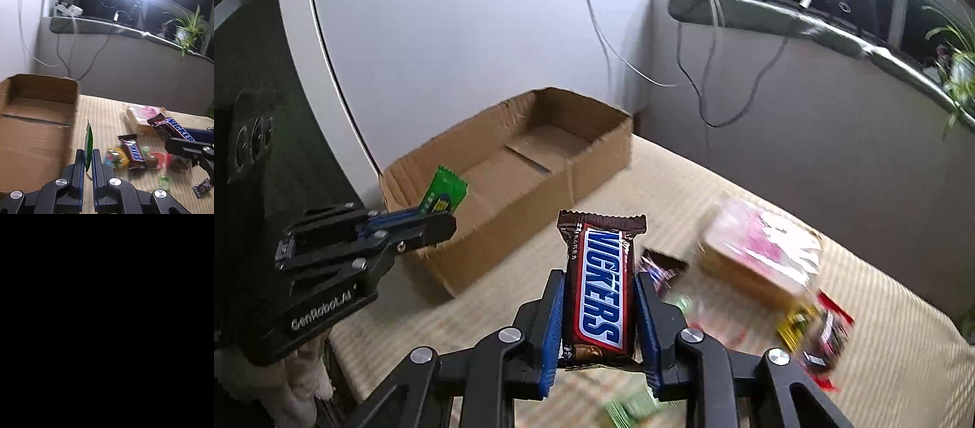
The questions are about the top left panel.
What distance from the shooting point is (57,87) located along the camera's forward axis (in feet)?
1.047

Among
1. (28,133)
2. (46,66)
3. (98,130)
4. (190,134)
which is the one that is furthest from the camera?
(46,66)

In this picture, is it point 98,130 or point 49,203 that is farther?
point 98,130

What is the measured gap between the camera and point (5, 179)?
15.0 centimetres

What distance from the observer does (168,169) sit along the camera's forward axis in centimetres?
25.1

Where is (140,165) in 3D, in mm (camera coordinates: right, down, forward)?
(60, 99, 233)

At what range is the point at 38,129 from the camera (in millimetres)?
246

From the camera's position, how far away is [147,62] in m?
0.687

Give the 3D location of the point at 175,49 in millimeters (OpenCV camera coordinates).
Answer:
(361, -295, 658)

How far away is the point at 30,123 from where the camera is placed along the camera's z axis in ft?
0.831

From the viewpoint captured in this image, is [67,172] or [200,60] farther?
[200,60]

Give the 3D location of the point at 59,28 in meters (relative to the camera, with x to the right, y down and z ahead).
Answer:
(-0.192, -0.342, 0.539)

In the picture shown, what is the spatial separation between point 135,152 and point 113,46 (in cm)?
51.8

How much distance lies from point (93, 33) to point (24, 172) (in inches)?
23.20

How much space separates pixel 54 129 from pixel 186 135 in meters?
0.220

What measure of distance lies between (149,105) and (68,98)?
0.604 metres

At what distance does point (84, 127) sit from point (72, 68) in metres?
0.446

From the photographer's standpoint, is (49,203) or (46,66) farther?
(46,66)

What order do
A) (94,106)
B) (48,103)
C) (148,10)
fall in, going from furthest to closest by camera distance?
(148,10), (94,106), (48,103)

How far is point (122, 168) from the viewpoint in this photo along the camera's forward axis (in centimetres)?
23.1

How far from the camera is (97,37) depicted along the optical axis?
59.3cm

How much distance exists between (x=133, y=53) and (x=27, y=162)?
629mm

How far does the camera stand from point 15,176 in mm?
160
